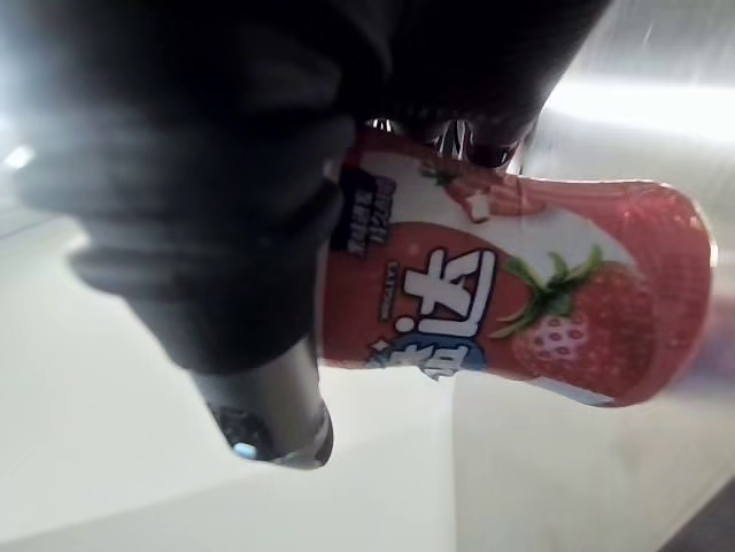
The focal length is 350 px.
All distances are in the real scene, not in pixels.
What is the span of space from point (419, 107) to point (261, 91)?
5.0 centimetres

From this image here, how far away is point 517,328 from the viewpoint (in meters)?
0.09

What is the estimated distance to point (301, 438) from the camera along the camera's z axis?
0.09m

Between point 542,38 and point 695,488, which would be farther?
point 695,488

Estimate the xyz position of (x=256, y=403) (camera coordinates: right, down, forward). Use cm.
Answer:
(-2.2, 2.5, 7.7)

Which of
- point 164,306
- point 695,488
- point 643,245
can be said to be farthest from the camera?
point 695,488

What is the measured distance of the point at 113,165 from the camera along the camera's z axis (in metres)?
0.05

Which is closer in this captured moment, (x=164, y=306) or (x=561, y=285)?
(x=164, y=306)

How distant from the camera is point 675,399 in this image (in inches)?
6.59

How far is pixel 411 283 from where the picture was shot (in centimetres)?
8.6

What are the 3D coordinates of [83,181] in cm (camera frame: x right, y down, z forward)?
(-3.9, -1.5, 5.0)

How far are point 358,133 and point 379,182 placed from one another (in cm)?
1.2

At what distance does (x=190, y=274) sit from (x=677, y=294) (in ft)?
0.35

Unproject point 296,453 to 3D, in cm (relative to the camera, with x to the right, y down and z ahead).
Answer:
(-1.6, 4.3, 9.1)

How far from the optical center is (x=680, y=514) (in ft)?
0.51

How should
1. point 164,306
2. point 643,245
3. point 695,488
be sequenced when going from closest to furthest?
point 164,306 → point 643,245 → point 695,488

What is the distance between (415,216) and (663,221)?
0.06m

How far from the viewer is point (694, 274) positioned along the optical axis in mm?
82

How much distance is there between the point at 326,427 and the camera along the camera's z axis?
101mm

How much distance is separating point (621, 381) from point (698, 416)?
10.5 centimetres

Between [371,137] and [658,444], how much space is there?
208 millimetres

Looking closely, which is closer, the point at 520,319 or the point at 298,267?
the point at 298,267

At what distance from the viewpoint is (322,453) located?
103 millimetres
